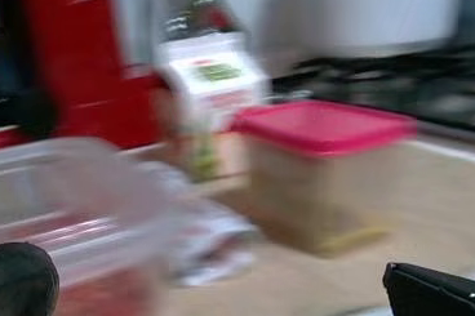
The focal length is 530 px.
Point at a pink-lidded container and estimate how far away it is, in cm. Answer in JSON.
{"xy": [325, 159], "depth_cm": 25.9}
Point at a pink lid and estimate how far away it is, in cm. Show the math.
Pixel: (356, 127)
Edges: (232, 128), (413, 128)
Apparent span = 413 - 232 = 181 px
Real span ~ 10.2 cm
Depth = focal length * real span / apparent span = 530 * 10.2 / 181 = 29.9 cm
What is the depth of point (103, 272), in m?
0.195
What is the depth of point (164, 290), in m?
0.270
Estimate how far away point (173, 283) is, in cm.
27.3
